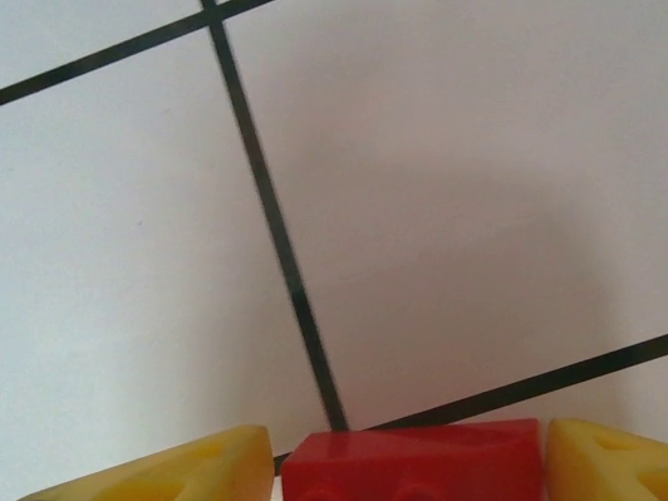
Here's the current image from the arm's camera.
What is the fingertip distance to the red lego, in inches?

0.6

